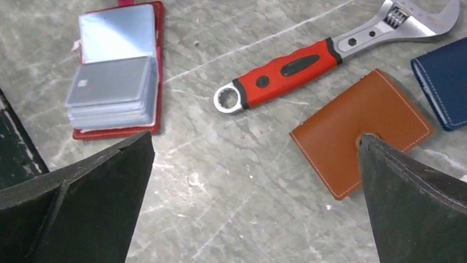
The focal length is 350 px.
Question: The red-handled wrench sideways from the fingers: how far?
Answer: 13.5 cm right.

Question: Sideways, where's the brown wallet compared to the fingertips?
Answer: 10.1 cm right.

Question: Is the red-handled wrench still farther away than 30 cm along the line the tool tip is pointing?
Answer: No.

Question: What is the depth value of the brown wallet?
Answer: ~31.4 cm.

